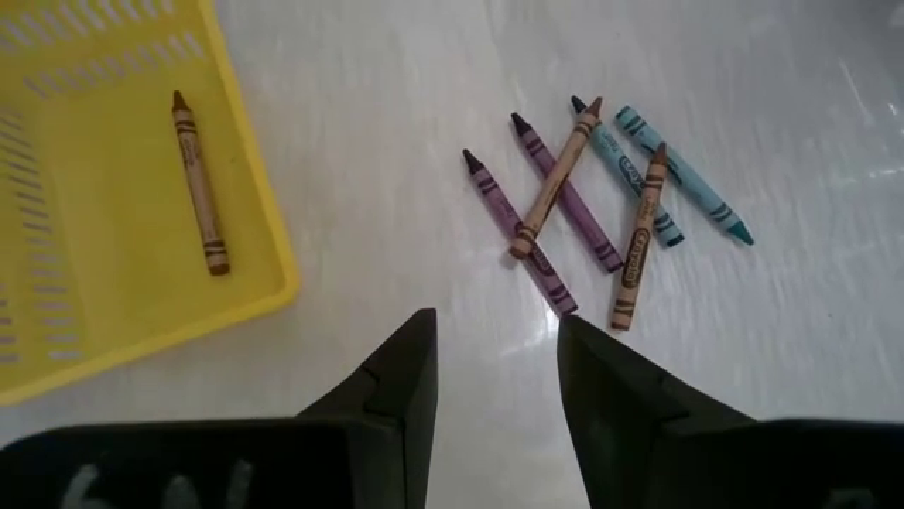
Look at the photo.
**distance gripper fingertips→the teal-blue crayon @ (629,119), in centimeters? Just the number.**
17.3

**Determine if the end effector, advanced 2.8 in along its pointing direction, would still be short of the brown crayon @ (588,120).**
yep

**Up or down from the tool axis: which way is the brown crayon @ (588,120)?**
up

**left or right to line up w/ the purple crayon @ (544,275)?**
right

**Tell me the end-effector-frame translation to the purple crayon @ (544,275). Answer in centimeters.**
right by 2.9, down by 2.7, forward by 10.0

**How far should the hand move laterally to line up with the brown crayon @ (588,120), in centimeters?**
right by 5.5

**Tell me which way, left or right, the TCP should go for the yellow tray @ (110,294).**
left

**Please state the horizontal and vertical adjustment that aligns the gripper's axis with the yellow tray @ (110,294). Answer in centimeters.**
left by 16.9, down by 3.2

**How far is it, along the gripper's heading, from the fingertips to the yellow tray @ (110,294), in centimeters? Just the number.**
8.8

